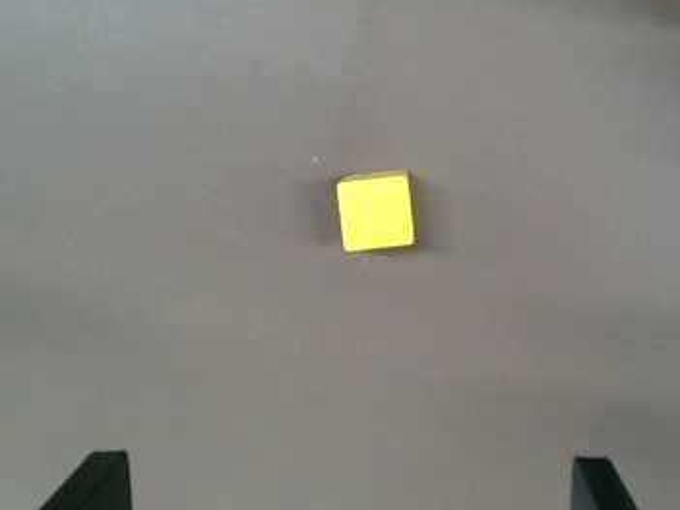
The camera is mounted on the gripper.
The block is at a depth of 521 millimetres.
